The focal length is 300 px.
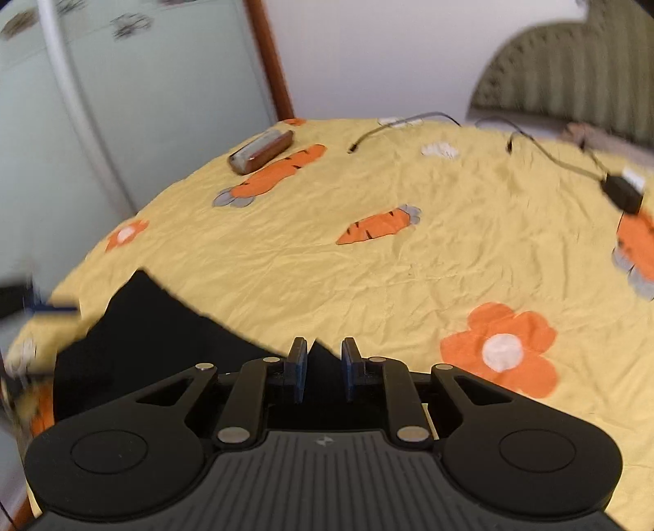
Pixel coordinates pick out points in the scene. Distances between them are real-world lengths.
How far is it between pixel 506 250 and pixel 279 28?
1195 millimetres

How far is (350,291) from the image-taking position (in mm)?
273

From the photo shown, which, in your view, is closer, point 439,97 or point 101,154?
point 101,154

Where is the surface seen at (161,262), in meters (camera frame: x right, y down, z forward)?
(-0.229, -0.020, 0.383)

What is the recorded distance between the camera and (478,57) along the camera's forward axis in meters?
0.65

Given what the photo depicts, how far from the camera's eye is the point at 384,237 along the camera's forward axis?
0.32 m

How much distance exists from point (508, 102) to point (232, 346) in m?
0.94

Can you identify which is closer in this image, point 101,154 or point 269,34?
point 101,154

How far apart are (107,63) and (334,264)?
0.88 meters

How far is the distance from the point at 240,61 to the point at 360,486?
1.26 metres

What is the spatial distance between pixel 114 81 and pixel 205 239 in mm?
682

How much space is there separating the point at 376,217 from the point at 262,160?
32.3 centimetres

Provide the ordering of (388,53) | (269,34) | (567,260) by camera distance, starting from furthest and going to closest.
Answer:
(269,34) → (388,53) → (567,260)

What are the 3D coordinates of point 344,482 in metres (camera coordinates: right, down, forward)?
(0.003, 0.035, 0.044)

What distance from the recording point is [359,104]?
1.01m

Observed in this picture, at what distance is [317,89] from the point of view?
103.9 centimetres

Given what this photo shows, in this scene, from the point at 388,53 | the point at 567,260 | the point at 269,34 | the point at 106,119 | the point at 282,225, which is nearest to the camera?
the point at 567,260

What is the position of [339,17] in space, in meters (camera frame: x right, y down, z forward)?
(0.050, -0.895, 0.767)

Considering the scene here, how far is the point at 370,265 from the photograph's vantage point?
0.29 m

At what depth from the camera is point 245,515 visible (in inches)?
1.38

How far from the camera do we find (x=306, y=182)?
1.497 ft

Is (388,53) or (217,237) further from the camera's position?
(388,53)

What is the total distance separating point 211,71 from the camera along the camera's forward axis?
831 millimetres
